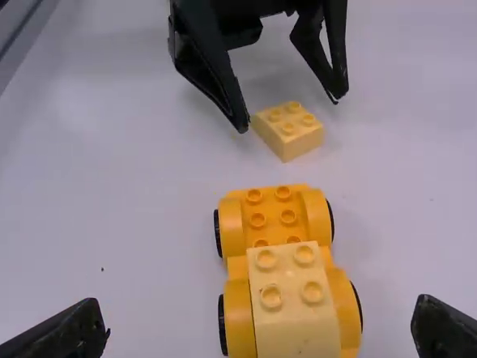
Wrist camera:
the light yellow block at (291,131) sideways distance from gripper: Right by 2 cm.
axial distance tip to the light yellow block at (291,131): 14 cm.
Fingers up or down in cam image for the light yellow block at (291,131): Up.
